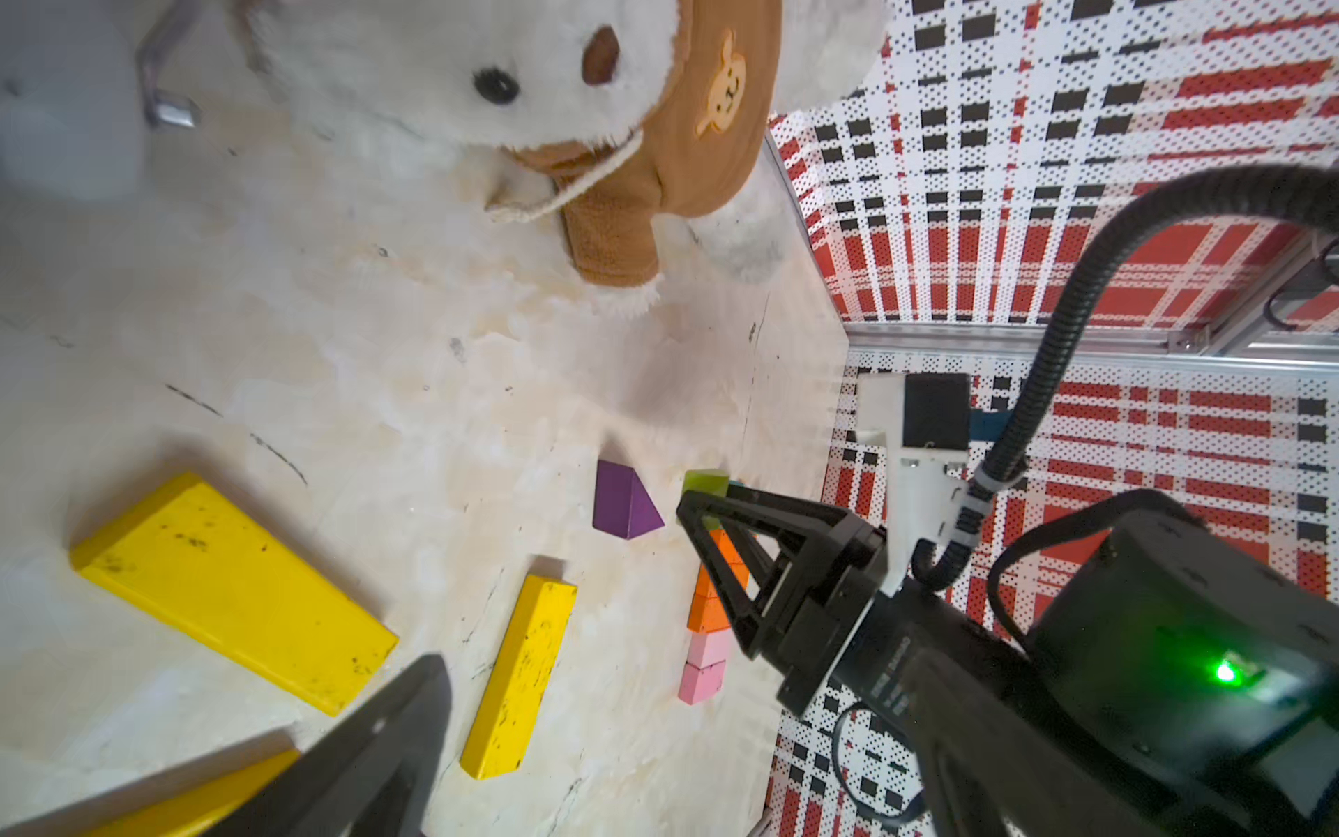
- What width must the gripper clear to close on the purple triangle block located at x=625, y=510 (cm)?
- 3.5 centimeters
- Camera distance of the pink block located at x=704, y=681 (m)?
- The camera is 0.431 meters from the pink block located at x=704, y=681.
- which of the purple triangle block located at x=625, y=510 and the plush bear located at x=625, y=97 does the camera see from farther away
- The purple triangle block is more distant.
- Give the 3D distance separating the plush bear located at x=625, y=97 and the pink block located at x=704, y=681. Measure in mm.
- Just about 431 millimeters.
